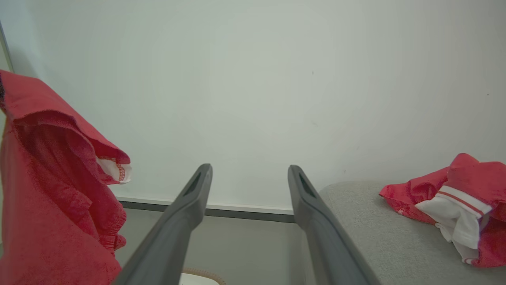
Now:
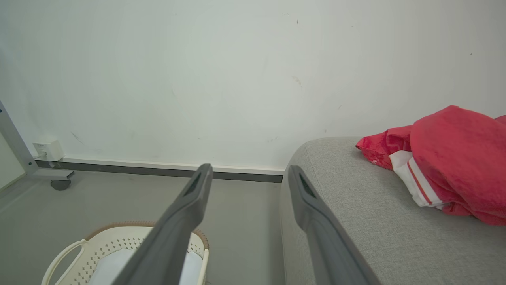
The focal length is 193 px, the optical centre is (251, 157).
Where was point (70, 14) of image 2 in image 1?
[112, 70]
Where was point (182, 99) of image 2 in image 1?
[206, 142]
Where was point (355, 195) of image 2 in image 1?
[383, 250]
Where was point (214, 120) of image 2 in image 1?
[235, 161]
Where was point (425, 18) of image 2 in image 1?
[437, 65]
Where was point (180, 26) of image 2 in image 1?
[207, 80]
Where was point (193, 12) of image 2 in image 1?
[219, 68]
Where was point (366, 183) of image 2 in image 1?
[393, 236]
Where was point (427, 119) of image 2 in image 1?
[451, 173]
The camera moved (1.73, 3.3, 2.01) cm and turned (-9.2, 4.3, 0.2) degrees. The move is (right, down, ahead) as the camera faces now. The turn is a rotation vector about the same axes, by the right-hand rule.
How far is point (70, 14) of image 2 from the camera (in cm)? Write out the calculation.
In image 1: (112, 70)
Lens distortion: too large to triangulate
Estimated depth: about 57.0 cm
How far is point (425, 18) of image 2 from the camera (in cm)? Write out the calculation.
In image 1: (437, 65)
Lens distortion: too large to triangulate
Estimated depth: about 50.9 cm
